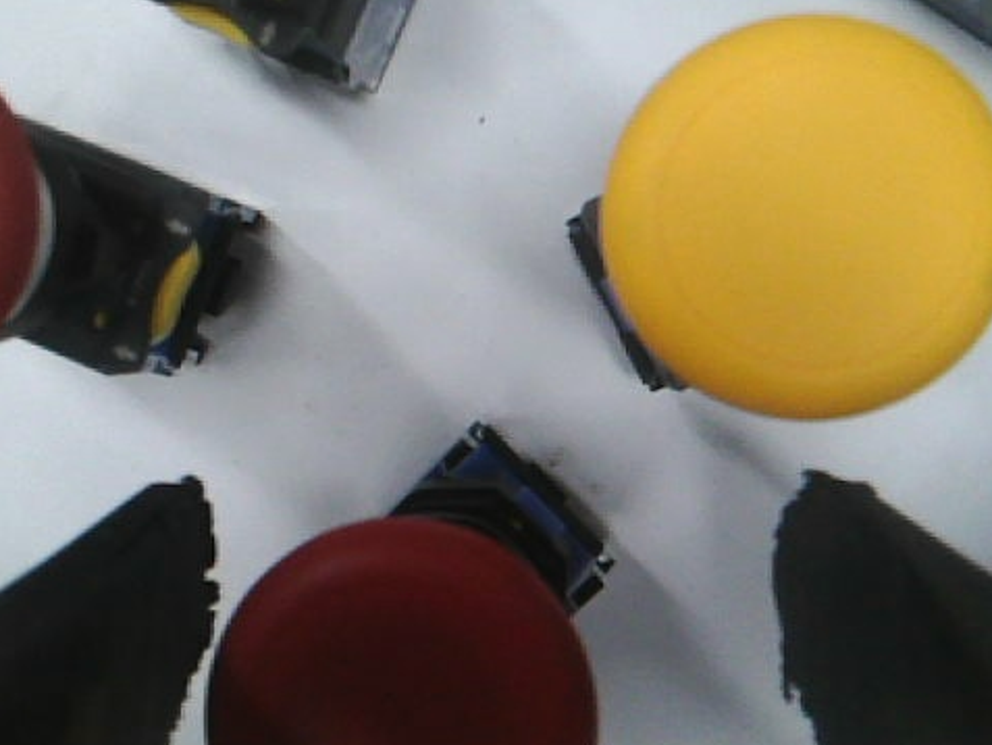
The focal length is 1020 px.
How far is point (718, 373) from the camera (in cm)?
9.5
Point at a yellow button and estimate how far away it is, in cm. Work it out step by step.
Location: (814, 194)
Opposite edges: (810, 17), (810, 417)
Apparent size = 417 - 17 = 400 px
Actual size ≈ 3.7 cm
Distance from the camera = focal length * actual size / apparent size = 1020 * 3.7 / 400 = 9.4 cm
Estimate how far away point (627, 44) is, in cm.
17.1
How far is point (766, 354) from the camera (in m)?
0.09
